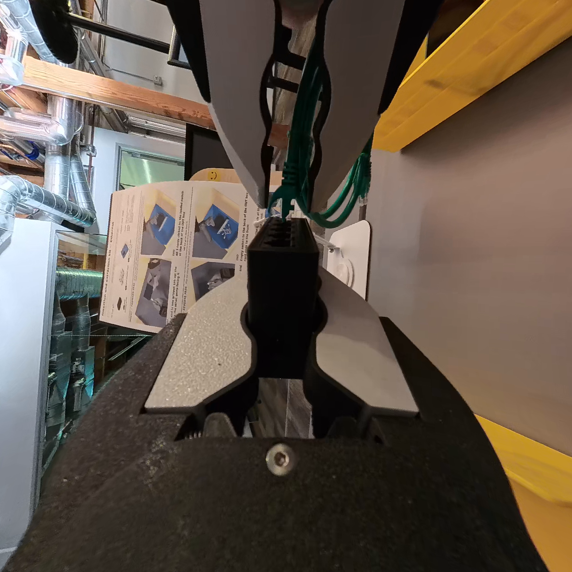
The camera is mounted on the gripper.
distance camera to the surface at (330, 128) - 4 inches
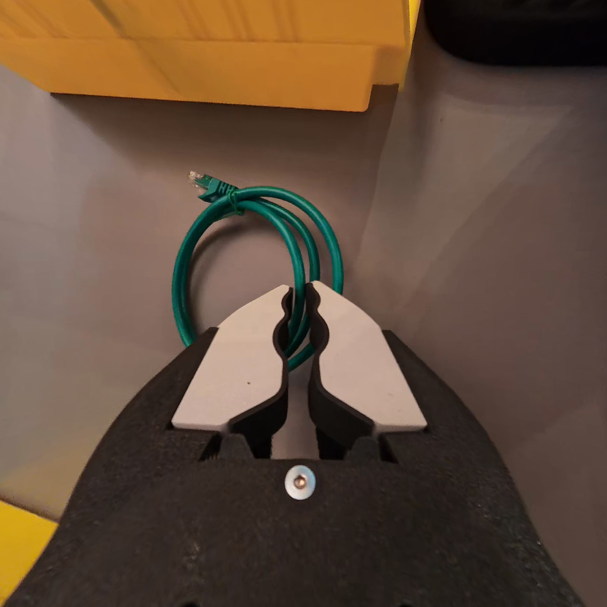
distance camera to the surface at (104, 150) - 8 inches
